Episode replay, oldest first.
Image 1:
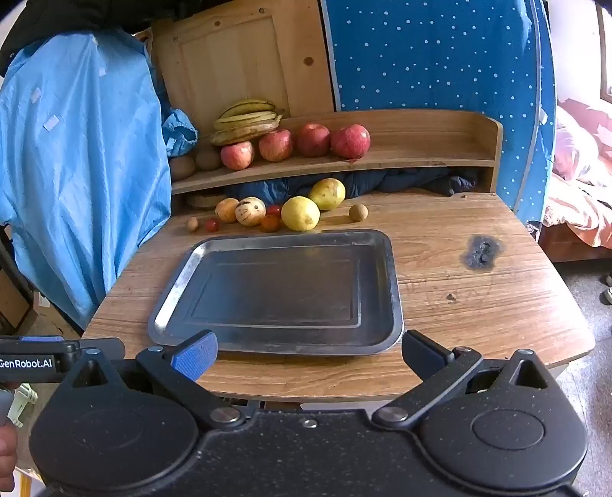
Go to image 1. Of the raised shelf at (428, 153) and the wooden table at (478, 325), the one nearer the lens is the wooden table.
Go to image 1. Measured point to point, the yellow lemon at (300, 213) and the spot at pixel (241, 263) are 11cm apart.
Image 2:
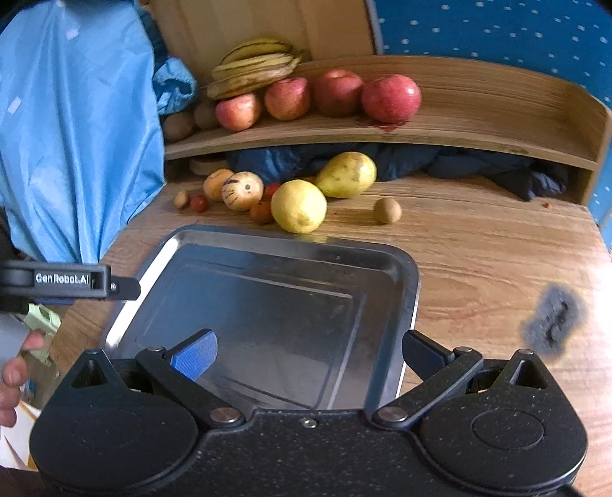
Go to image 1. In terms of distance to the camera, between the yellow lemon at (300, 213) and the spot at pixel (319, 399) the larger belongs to the yellow lemon at (300, 213).
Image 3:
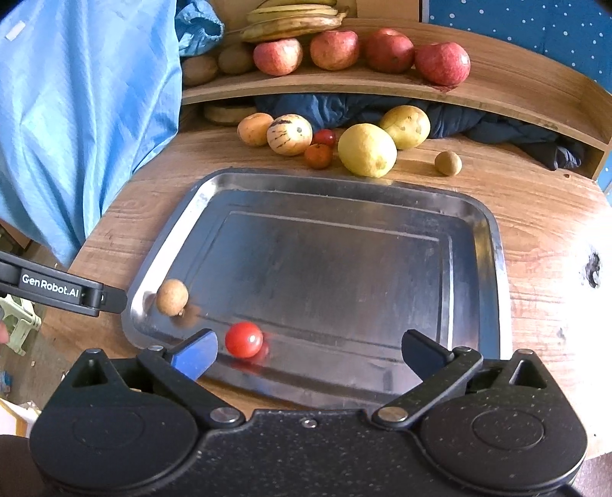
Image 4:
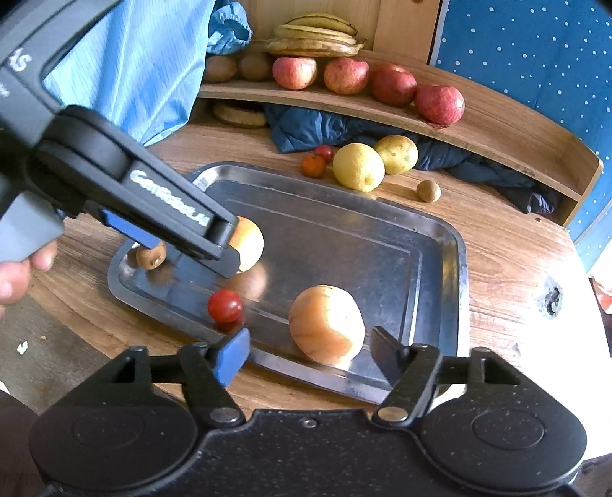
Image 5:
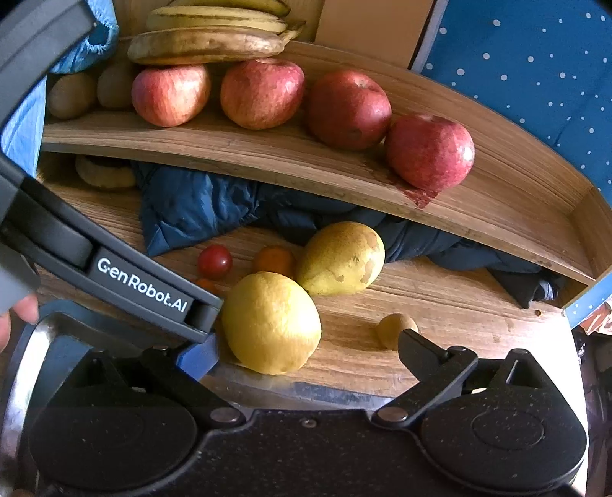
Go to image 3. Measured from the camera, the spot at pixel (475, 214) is 23cm away.
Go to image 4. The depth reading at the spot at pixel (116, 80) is 24cm.
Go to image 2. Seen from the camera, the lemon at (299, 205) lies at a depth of 27cm.
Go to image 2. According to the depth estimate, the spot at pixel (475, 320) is 20cm from the camera.
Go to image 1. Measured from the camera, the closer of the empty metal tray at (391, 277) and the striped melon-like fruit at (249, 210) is the empty metal tray.
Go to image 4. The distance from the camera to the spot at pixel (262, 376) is 18cm.
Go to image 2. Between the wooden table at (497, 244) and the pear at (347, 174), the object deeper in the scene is the pear.
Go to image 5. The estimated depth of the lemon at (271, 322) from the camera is 14cm.
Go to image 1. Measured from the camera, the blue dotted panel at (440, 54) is 38cm away.
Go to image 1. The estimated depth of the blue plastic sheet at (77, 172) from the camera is 35cm.
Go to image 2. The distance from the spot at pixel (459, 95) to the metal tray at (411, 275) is 27cm.
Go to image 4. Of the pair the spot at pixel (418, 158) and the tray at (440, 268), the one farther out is the spot at pixel (418, 158).
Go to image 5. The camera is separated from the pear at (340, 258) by 18cm.
